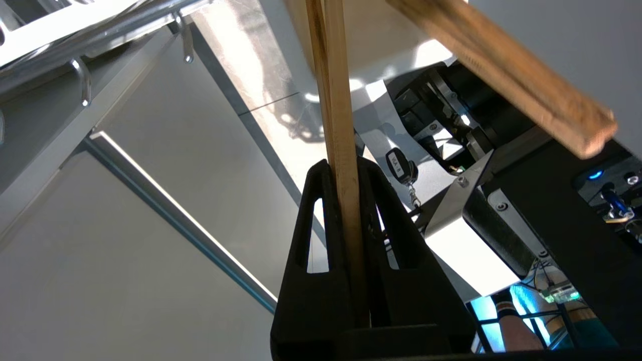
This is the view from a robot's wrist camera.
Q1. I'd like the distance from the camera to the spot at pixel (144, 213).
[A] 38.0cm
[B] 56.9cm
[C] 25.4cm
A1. A

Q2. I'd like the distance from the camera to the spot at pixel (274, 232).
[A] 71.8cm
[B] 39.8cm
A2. A

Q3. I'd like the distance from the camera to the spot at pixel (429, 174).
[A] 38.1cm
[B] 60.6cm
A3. B

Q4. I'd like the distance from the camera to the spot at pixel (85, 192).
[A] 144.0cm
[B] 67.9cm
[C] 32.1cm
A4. C

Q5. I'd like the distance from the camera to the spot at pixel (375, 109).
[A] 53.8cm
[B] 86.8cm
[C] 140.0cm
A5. A

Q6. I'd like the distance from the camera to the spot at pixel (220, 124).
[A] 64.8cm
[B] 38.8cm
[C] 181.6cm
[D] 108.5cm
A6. A

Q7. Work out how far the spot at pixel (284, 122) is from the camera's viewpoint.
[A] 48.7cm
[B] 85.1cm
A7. B

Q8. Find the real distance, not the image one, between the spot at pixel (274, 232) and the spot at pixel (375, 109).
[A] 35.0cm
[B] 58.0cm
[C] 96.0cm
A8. A

